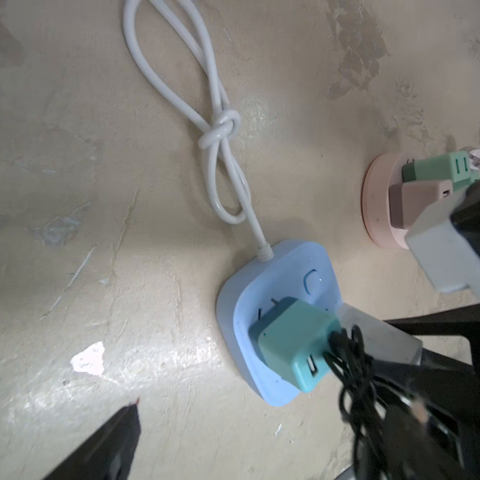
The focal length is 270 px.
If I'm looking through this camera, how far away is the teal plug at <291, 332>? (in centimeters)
Around 16.3 cm.
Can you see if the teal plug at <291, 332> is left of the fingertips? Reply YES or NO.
NO.
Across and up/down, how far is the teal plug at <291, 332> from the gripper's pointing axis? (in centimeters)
1.7 cm right, 3.6 cm down.
